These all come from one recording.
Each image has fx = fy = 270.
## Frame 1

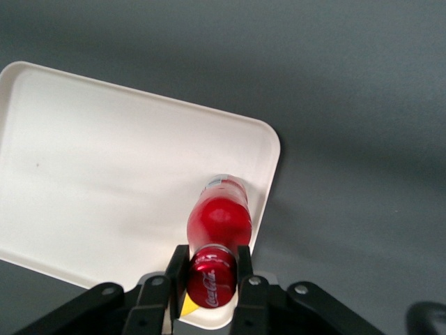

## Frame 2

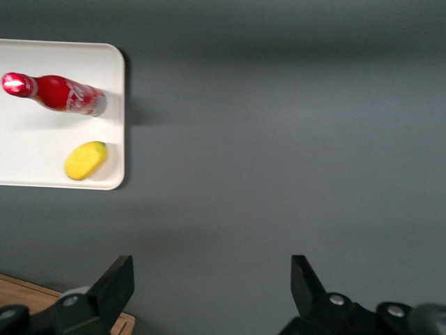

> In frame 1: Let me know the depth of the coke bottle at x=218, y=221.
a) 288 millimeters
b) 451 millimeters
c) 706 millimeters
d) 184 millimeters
d
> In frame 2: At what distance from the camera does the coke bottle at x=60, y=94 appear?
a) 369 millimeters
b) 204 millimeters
a
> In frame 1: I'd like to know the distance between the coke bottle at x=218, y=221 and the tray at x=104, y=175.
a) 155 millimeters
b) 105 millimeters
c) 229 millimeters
c
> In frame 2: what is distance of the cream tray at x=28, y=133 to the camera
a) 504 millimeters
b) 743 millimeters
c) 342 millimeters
a
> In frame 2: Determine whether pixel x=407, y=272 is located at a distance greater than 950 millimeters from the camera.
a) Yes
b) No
b
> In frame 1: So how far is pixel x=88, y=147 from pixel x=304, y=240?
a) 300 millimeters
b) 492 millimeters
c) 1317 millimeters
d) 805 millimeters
a
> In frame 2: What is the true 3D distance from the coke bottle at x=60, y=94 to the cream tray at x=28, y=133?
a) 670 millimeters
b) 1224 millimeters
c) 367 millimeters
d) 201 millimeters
d
